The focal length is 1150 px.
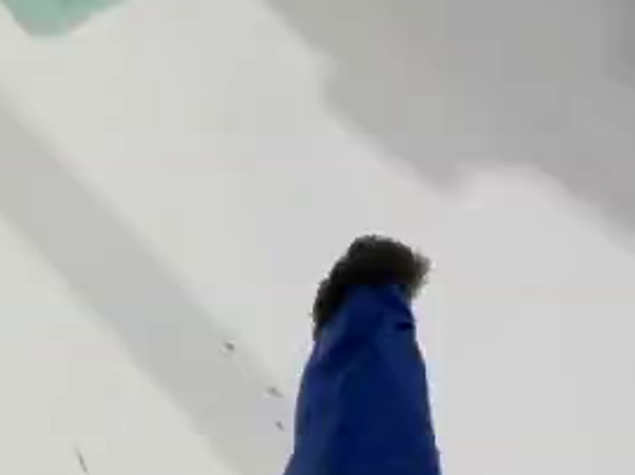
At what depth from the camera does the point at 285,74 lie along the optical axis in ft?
0.701

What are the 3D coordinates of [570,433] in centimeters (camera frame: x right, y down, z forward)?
(4.6, 3.6, 20.8)

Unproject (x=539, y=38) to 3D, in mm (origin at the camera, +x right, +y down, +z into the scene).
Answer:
(34, -30, 179)

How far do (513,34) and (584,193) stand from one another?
0.090 feet

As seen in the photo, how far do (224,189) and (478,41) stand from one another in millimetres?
72

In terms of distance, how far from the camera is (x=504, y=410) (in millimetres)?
215

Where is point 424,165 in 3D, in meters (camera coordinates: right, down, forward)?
(0.019, -0.012, 0.203)

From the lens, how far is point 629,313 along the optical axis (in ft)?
0.623

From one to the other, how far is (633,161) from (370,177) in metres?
0.052

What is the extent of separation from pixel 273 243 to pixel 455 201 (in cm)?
4.9

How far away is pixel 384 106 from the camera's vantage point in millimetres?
203

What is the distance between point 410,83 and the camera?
19.8cm

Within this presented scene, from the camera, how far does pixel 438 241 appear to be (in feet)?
0.684

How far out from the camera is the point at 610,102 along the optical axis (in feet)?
0.578

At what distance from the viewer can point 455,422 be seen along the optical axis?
22.5cm

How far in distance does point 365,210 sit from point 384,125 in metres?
0.019

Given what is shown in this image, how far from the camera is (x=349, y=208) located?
0.219 m

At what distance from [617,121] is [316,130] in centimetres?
6.0
